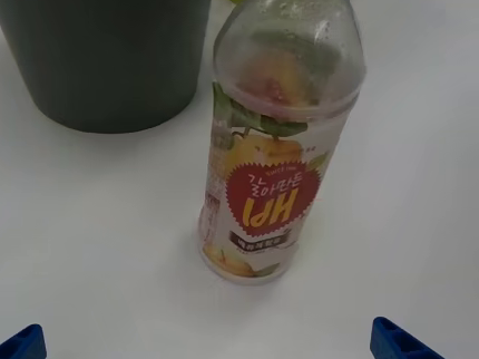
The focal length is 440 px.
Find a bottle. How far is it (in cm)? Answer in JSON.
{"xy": [286, 73], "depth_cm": 17.0}
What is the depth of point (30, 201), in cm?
31.6
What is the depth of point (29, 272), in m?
0.282
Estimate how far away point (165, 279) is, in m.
0.286
